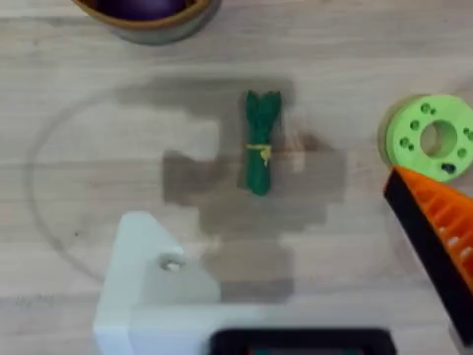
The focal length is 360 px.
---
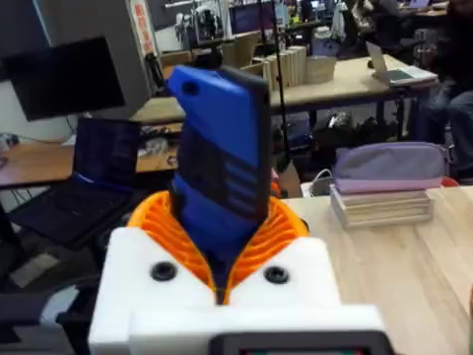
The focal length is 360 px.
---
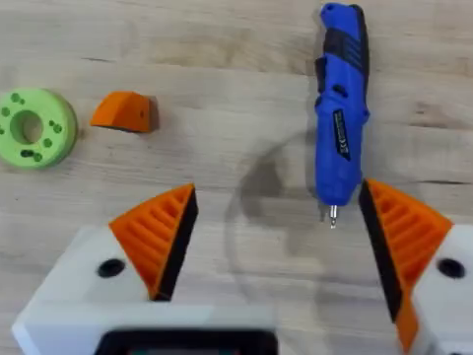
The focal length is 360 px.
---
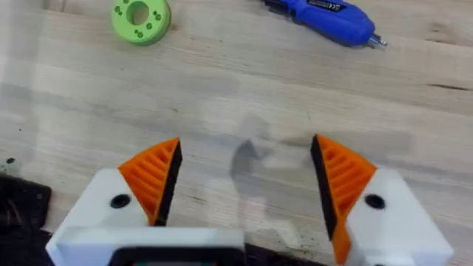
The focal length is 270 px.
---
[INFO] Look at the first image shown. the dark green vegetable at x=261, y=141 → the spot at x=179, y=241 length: 131 millimetres
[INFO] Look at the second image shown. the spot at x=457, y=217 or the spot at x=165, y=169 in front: the spot at x=457, y=217
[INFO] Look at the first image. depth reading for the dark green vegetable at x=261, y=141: 349 millimetres
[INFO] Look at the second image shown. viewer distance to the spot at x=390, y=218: 808 millimetres
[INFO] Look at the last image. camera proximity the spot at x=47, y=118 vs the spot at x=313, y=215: the spot at x=313, y=215
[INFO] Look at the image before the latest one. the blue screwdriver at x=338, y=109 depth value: 346 millimetres
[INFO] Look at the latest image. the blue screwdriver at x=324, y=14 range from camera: 355 millimetres
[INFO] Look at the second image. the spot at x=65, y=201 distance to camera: 972 millimetres
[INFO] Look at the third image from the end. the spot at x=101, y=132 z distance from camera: 1045 millimetres
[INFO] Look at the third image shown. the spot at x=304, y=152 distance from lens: 394 millimetres
